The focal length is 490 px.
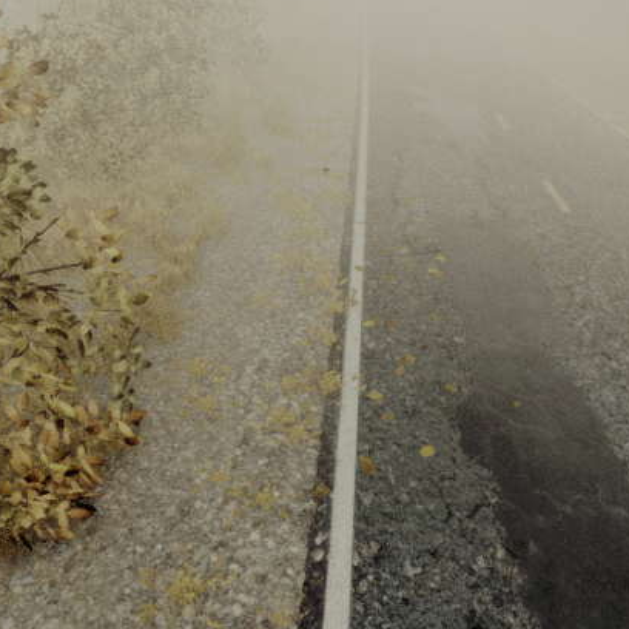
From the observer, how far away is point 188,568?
11.5ft

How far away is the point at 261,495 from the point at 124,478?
120 centimetres

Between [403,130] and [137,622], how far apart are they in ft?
38.1

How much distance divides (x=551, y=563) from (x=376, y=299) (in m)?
3.58

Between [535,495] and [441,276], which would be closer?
[535,495]

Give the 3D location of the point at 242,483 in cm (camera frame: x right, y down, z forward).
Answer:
(-61, 145, 412)

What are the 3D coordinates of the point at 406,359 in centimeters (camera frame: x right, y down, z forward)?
(99, 51, 527)

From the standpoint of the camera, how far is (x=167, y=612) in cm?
324

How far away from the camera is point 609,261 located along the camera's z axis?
733 cm

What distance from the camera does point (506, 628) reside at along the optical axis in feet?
10.0

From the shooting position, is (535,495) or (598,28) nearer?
(535,495)

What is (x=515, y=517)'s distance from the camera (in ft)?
12.3

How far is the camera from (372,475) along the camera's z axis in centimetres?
406

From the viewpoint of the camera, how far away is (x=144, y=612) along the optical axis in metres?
3.11

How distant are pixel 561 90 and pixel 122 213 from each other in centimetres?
1688

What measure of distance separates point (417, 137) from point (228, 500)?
10076mm

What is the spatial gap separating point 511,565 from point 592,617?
58 cm

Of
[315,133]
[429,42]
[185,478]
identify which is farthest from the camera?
[429,42]

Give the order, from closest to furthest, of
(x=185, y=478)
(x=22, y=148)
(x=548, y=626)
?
(x=548, y=626), (x=185, y=478), (x=22, y=148)

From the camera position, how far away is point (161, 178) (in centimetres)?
870

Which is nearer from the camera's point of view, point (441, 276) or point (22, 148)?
point (441, 276)

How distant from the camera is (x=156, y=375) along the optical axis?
5.13m

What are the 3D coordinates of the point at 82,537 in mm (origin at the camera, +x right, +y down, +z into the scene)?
(-1751, 1692, 3649)
